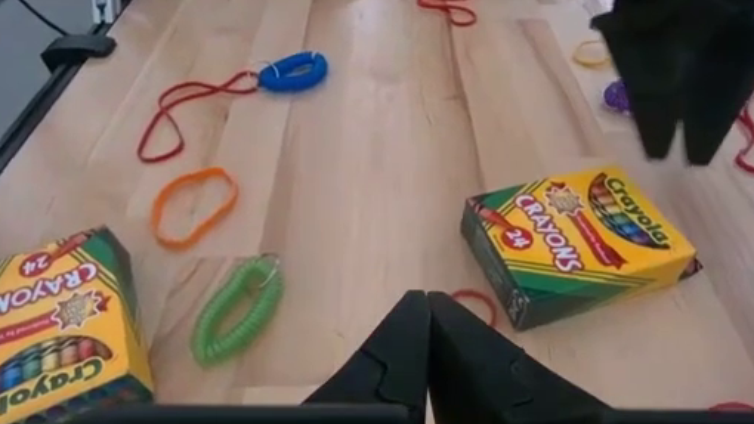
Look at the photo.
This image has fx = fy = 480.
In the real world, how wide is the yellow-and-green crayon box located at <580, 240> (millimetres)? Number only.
99
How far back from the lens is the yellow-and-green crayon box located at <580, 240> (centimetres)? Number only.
24.5
